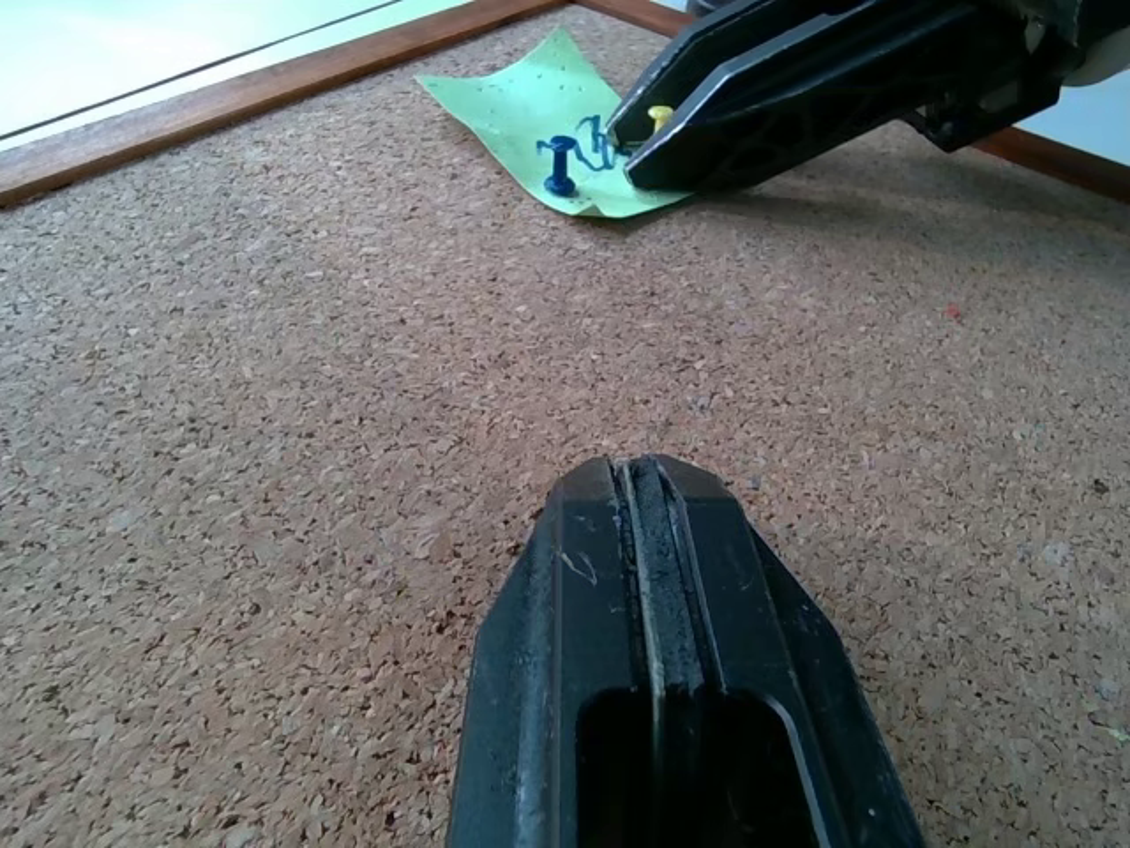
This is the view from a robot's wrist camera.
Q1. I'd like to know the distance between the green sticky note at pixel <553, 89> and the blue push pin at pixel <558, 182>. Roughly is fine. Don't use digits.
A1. five centimetres

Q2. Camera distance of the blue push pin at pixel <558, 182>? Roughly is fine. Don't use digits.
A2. seventeen centimetres

